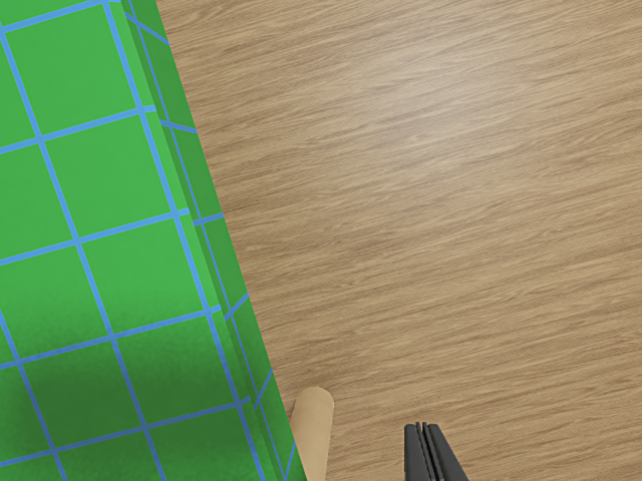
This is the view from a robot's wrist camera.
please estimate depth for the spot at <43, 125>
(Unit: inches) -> Approximately 4.7 inches.
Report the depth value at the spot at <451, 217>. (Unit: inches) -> Looks like 39.6 inches.
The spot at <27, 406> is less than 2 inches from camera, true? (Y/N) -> N
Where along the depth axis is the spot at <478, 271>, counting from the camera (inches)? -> I'd say 40.0 inches.
